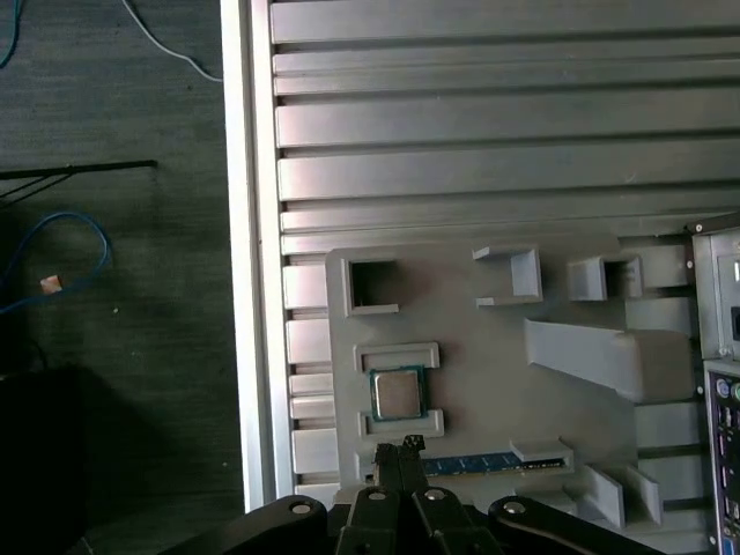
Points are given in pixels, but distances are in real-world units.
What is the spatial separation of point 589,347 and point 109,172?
1.288 m

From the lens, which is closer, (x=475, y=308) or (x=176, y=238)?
(x=475, y=308)

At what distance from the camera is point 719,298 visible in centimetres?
32.8

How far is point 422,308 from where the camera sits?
33.2 centimetres

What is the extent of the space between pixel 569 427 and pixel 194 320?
1034mm

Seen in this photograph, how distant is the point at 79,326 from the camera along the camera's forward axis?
1.177 m

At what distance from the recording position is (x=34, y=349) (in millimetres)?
1169

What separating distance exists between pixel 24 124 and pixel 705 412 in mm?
1545

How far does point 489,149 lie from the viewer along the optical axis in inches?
13.55

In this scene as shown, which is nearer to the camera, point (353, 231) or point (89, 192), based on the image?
point (353, 231)

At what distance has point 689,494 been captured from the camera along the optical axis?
1.115 ft

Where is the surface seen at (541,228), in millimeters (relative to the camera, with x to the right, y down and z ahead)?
(130, -42, 343)

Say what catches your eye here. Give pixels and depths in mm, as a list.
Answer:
- grey holder plate (463,313): 332 mm
- tall ramp block (590,353): 246 mm
- green memory stick (486,464): 314 mm
- cpu (396,394): 315 mm

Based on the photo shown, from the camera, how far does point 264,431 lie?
335mm

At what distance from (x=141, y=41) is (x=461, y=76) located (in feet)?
3.938

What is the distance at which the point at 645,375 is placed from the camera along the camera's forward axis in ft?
0.634

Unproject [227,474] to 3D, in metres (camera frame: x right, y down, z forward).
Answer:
(-0.361, 0.489, 1.166)

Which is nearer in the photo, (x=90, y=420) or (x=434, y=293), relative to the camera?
(x=434, y=293)
